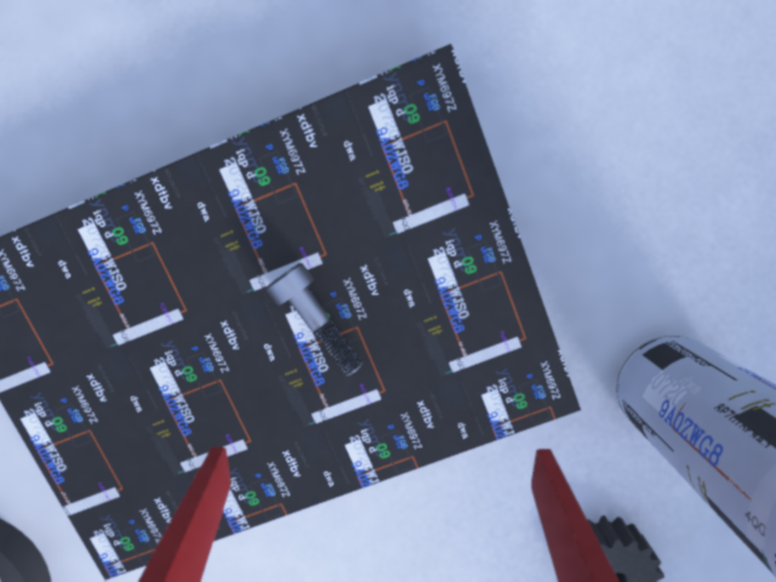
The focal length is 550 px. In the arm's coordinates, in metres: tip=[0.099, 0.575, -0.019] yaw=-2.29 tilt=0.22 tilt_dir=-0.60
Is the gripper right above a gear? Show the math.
Gear: at (627, 551)
Going straight down, the gripper lands at: (387, 373)
Gap right in the image ~ 0.125 m
Gap up in the image ~ -0.098 m
Image right, in the arm's axes = (cos(yaw), sin(yaw)) = (cos(-2.29), sin(-2.29)) = (-0.659, -0.752)
Image up, in the arm's axes = (-sin(yaw), cos(yaw)) = (0.752, -0.659)
Move = gap right * image right + gap up * image up = 0.125 * (-0.659, -0.752) + (-0.098) * (0.752, -0.659) = (-0.156, -0.029) m
Goal = tip + move = (0.099, 0.575) + (-0.156, -0.029) = (-0.057, 0.546) m
Distance to move = sqrt((-0.156)**2 + (-0.029)**2) = 0.159 m
Lined up (within 0.02 m)? 0.159 >= 0.02, so no
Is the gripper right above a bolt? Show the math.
Bolt: at (313, 315)
Going straight down, the gripper lands at: (387, 373)
Gap right in the image ~ -0.031 m
Gap up in the image ~ 0.030 m
Image right, in the arm's axes = (cos(yaw), sin(yaw)) = (cos(-2.29), sin(-2.29)) = (-0.659, -0.752)
Image up, in the arm's axes = (-sin(yaw), cos(yaw)) = (0.752, -0.659)
Move = gap right * image right + gap up * image up = -0.031 * (-0.659, -0.752) + 0.030 * (0.752, -0.659) = (0.043, 0.004) m
Goal = tip + move = (0.099, 0.575) + (0.043, 0.004) = (0.142, 0.579) m
Distance to move = sqrt(0.043**2 + 0.004**2) = 0.043 m
Lined up (within 0.02 m)? 0.043 >= 0.02, so no
